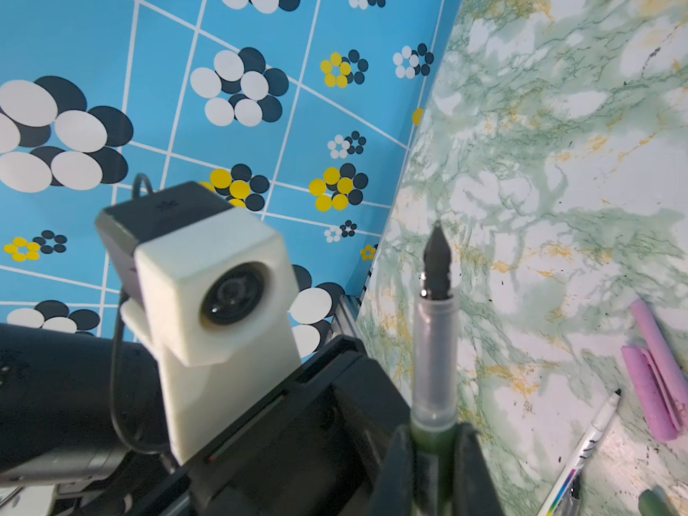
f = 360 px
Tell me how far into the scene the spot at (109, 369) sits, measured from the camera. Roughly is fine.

19 cm

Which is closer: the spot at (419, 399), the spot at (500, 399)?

the spot at (419, 399)

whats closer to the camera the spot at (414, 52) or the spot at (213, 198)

the spot at (213, 198)

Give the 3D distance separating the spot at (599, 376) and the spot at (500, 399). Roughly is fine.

11 cm

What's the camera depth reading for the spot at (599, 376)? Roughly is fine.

24 cm

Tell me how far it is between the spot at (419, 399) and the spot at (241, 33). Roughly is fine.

55 cm

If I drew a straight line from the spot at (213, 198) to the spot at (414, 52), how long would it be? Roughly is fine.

56 cm

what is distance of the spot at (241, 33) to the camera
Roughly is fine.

50 cm

